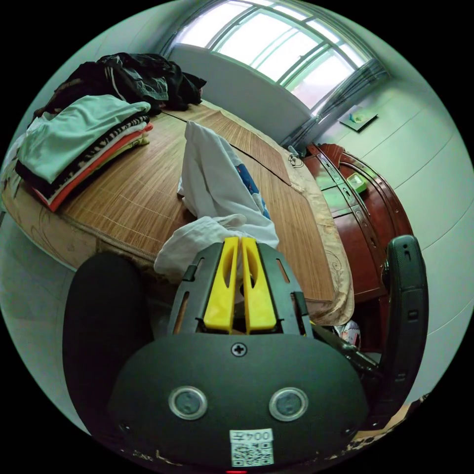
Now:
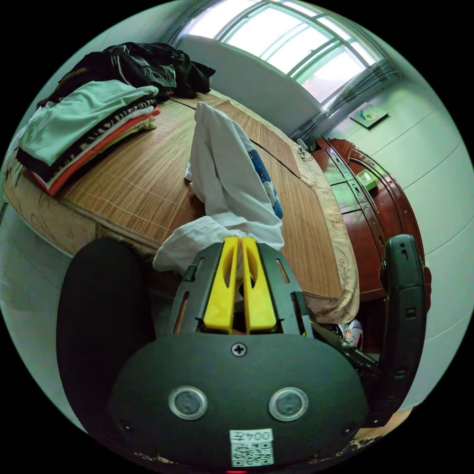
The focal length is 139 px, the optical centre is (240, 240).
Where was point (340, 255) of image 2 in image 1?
[333, 258]
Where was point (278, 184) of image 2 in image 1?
[268, 193]
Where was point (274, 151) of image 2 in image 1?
[265, 160]
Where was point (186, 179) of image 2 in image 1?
[179, 194]
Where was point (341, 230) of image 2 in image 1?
[333, 234]
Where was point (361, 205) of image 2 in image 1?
[352, 208]
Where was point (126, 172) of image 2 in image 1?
[122, 188]
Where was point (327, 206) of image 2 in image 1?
[318, 211]
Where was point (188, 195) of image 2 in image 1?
[181, 210]
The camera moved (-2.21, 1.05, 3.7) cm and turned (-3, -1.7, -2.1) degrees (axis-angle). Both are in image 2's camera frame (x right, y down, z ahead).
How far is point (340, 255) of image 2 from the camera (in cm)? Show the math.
Match in image 1: (333, 258)
Lens distortion: too large to triangulate
Depth ≈ 109.6 cm
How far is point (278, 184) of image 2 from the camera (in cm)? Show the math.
Match in image 1: (268, 193)
Lens distortion: small
Corrected for the turn = (268, 193) rotated by (3, 1.7, 2.1) degrees = (275, 186)
Disparity in x = 275 - 278 = -3 px, too small to triangulate
Depth ≈ 96.5 cm
